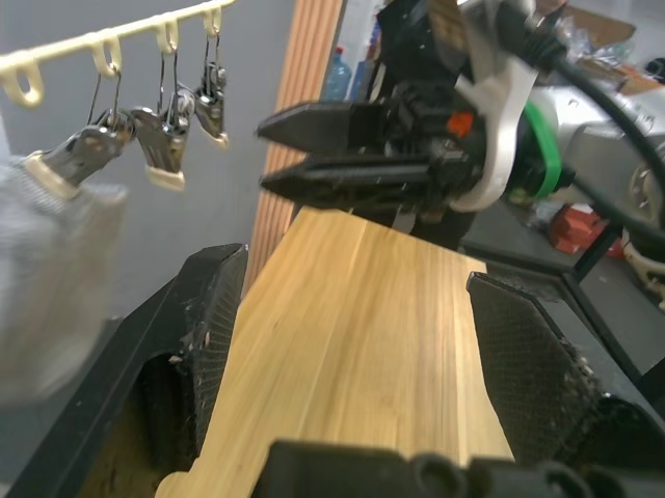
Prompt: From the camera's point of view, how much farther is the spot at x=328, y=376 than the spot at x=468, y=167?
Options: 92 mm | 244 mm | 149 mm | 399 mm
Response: 149 mm

